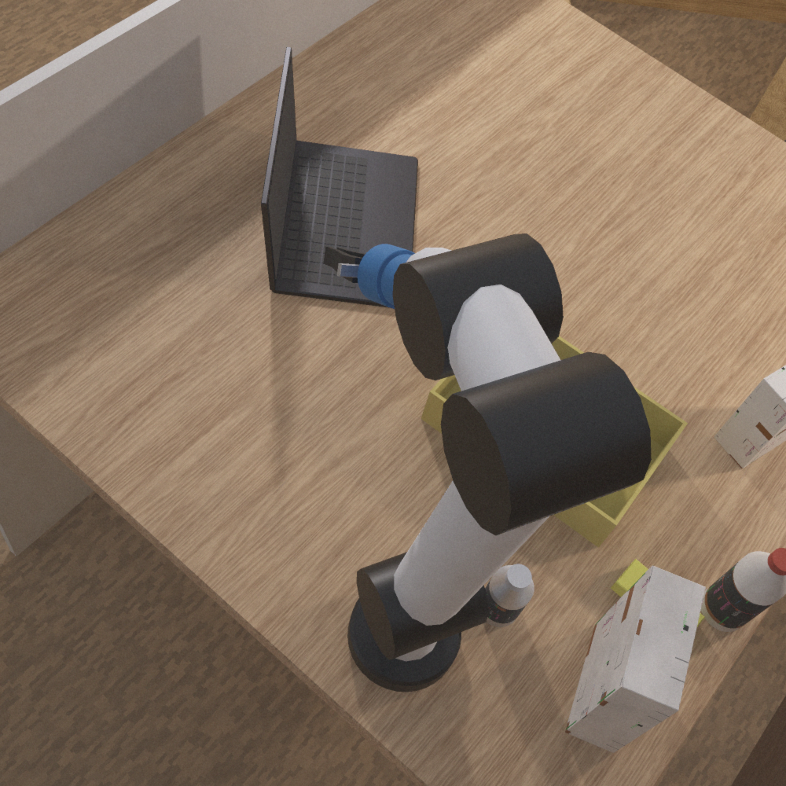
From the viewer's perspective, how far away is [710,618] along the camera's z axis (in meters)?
1.32

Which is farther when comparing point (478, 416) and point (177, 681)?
point (177, 681)

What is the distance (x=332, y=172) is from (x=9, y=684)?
1.21 m

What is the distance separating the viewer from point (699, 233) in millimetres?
1686

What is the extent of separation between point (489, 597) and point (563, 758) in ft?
0.68

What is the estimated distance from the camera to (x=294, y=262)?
1.52 metres

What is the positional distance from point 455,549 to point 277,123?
2.525 ft

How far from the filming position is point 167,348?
143.1cm

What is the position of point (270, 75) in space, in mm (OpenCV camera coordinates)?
(-209, -545, 1738)

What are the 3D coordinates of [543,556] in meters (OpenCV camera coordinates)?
(0.200, 0.217, 1.347)

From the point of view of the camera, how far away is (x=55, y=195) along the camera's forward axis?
1.49 m

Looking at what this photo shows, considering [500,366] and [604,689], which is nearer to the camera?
[500,366]

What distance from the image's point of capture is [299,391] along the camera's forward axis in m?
1.43

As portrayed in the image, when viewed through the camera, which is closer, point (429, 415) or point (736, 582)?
point (736, 582)

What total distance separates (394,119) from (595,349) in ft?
1.76

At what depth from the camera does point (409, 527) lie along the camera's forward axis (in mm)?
1342

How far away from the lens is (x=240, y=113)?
66.23 inches

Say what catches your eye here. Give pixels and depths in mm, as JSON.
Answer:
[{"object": "box", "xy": [637, 661], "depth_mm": 1068}, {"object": "laptop", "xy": [328, 205], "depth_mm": 1589}]
